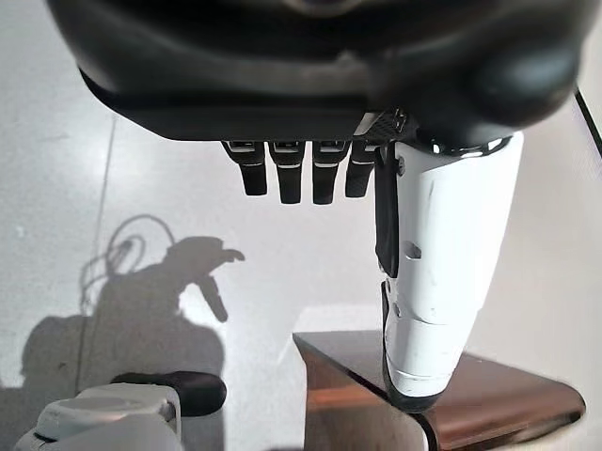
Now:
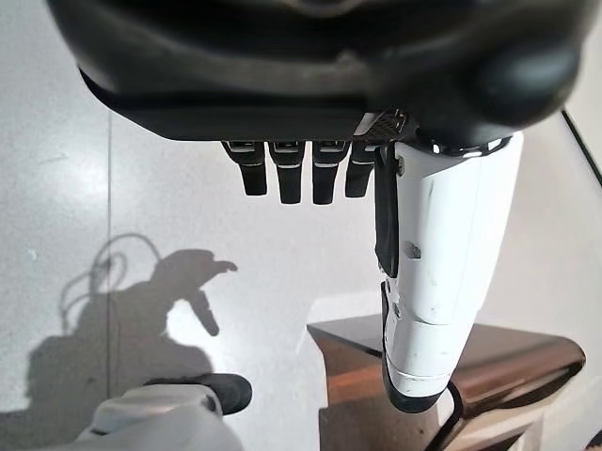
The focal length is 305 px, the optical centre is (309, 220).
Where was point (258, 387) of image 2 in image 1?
[232, 393]
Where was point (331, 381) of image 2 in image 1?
[311, 396]
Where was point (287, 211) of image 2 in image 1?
[286, 212]
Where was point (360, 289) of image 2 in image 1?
[352, 302]
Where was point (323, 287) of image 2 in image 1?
[314, 297]
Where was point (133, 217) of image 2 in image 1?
[127, 204]
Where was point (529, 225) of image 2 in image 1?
[540, 255]
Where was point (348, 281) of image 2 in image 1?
[341, 293]
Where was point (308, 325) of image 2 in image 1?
[294, 334]
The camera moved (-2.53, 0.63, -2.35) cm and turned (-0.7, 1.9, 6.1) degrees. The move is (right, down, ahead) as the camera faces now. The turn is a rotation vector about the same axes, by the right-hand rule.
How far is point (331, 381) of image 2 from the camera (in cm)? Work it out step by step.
Same point in image 1: (311, 396)
Lens distortion: small
Without the rotation = (311, 396) rotated by (0.7, -1.9, -6.1) degrees = (319, 390)
Disparity in x = 319 - 331 = -12 px
Pixels from centre = 319 - 309 = 10 px
Depth = (focal length * move right - pixels from centre * move ahead) / disparity = (305 * (-2.53) - 10 * (-2.35)) / (-12) = (-771.65 - (-23.5)) / (-12) = -748.15 / (-12) = 62.3 cm
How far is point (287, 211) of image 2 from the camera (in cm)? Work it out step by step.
Same point in image 1: (286, 212)
Lens distortion: small
Without the rotation = (286, 212) rotated by (0.7, -1.9, -6.1) degrees = (275, 211)
Disparity in x = 275 - 287 = -12 px
Pixels from centre = 275 - 309 = -34 px
Depth = (focal length * move right - pixels from centre * move ahead) / disparity = (305 * (-2.53) - (-34) * (-2.35)) / (-12) = (-771.65 - 79.9) / (-12) = -851.55 / (-12) = 71.0 cm
